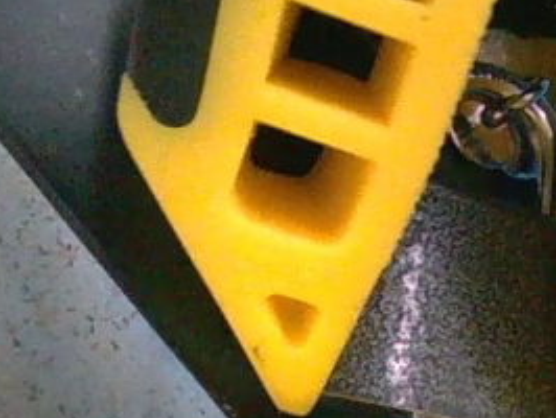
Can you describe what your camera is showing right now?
A yellow gripper finger with openings through it reaches across the view, with a dark speckled surface and a shiny curved piece to its right and a pale, speckled surface at the lower left.
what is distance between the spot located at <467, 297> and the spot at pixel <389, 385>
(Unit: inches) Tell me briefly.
Looks like 0.5 inches.
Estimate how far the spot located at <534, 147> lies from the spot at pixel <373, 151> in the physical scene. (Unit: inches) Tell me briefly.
Approximately 1.8 inches.
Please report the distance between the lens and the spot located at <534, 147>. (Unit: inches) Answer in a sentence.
Its depth is about 4.0 inches.
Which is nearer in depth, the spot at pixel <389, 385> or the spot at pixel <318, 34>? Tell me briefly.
The spot at pixel <318, 34>, it seems.
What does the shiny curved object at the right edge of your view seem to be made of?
Shiny metal
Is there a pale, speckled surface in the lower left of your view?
Yes, there is.
